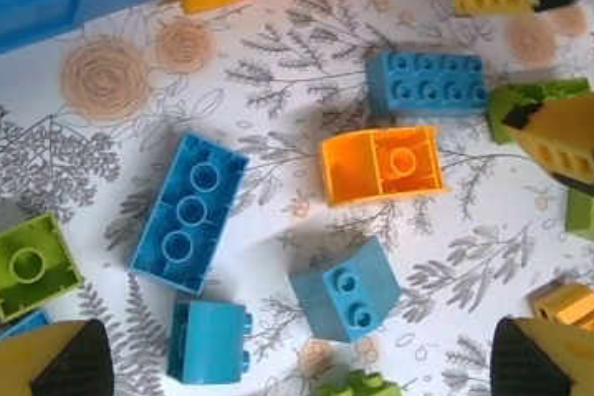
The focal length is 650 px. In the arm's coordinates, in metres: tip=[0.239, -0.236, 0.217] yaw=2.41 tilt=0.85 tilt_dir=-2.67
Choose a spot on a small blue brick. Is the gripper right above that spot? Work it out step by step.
Small blue brick: at (345, 289)
Spot straight below the gripper: (117, 338)
Offset right in the picture ~ 0.089 m
Offset up in the picture ~ 0.019 m
Picture right, in the arm's axes = (cos(yaw), sin(yaw)) = (cos(2.41), sin(2.41)) = (-0.744, 0.668)
Picture up, in the arm's axes = (-sin(yaw), cos(yaw)) = (-0.668, -0.744)
Move = offset right * picture right + offset up * picture up = 0.089 * (-0.744, 0.668) + 0.019 * (-0.668, -0.744) = (-0.079, 0.045) m
Goal = tip + move = (0.239, -0.236) + (-0.079, 0.045) = (0.160, -0.191) m
Length of the move = sqrt((-0.079)**2 + 0.045**2) = 0.091 m
Lined up (within 0.02 m)? 0.091 >= 0.02, so no
